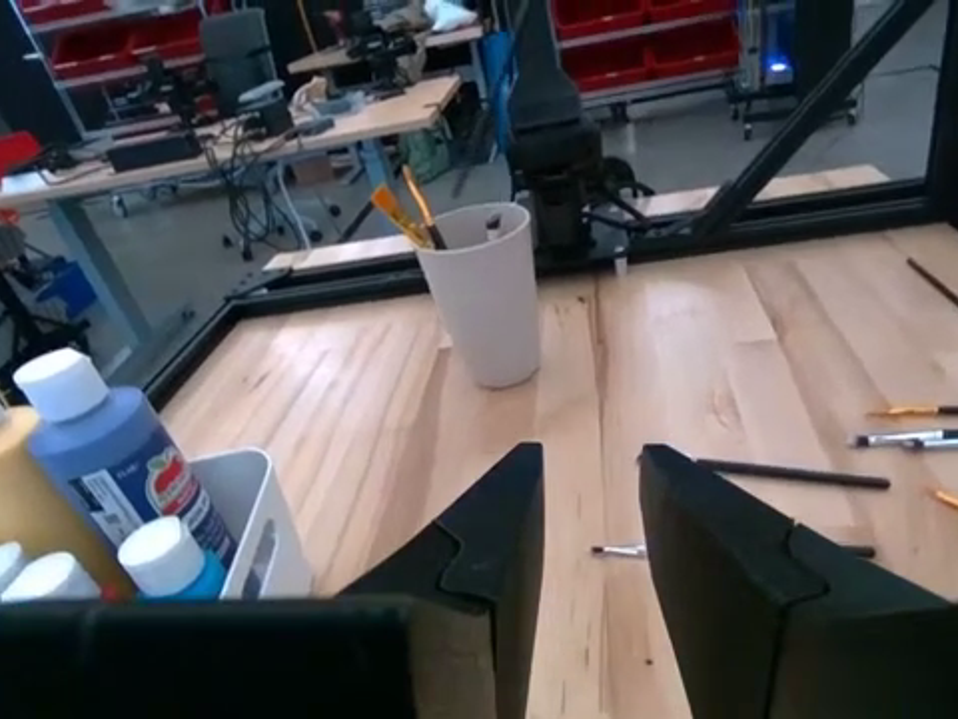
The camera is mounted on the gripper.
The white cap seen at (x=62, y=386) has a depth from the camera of 10.6in.
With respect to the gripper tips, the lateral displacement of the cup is 1.9in left.
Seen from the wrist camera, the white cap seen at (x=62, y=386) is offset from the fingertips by 8.3in left.
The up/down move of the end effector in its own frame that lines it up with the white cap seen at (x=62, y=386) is 1.8in down.
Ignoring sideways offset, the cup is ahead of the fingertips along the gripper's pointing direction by 13.0in.
